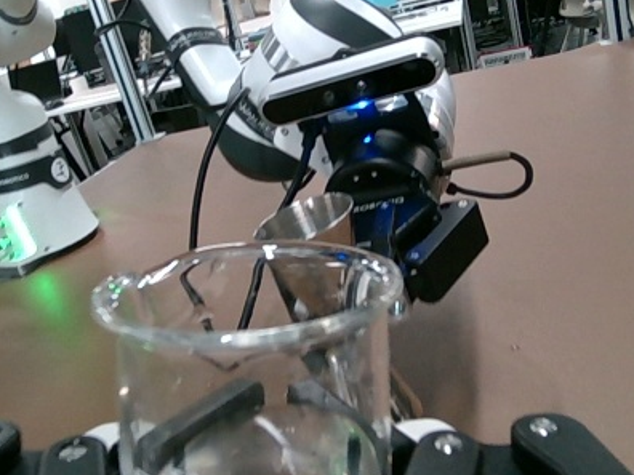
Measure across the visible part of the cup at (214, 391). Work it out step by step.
Actual size ≈ 4.4 cm
Endpoints: (119, 391), (388, 391)
Size in pixels = 388 - 119 = 269 px
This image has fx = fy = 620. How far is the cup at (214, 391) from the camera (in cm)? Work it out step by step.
Depth = focal length · actual size / size in pixels = 620 · 4.4 / 269 = 10.1 cm
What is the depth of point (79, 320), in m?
0.726
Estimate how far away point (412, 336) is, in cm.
53.3
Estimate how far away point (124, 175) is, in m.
1.347
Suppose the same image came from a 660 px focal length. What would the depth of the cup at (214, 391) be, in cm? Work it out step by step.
Depth = focal length · actual size / size in pixels = 660 · 4.4 / 269 = 10.8 cm
